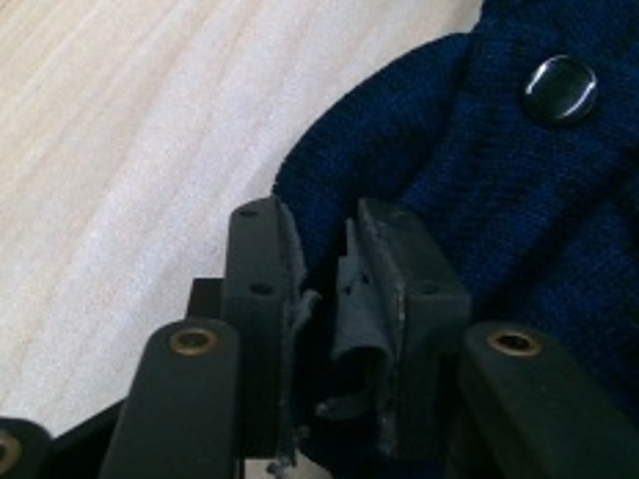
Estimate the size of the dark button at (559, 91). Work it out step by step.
Actual span ≈ 1.1 cm
Opposite edges: (559, 56), (559, 125)
Apparent span = 125 - 56 = 69 px
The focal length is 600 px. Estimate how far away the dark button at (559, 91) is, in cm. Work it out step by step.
Distance from the camera = focal length · actual span / apparent span = 600 · 1.1 / 69 = 9.6 cm
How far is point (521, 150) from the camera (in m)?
0.094
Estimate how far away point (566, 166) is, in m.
0.091
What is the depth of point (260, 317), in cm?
7.7
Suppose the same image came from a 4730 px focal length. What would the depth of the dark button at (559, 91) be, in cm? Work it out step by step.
Distance from the camera = focal length · actual span / apparent span = 4730 · 1.1 / 69 = 75.4 cm
